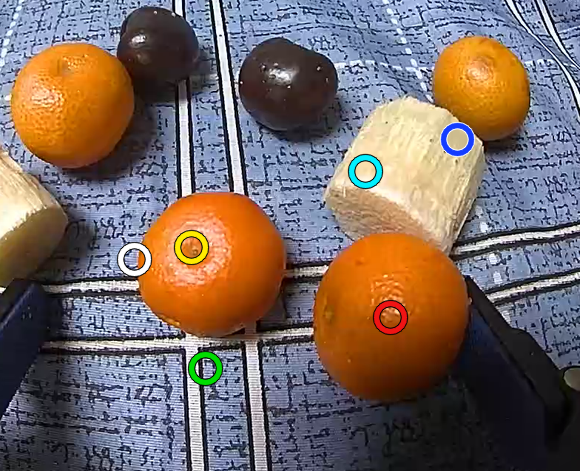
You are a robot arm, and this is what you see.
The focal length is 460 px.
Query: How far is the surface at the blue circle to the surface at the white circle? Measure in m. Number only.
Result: 0.089
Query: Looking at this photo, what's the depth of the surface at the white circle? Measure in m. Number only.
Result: 0.114
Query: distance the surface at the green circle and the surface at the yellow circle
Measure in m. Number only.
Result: 0.033
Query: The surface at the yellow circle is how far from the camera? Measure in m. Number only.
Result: 0.091
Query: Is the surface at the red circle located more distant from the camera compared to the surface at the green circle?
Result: no
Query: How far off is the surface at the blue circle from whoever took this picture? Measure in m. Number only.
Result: 0.109
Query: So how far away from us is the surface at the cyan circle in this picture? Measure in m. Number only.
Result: 0.108
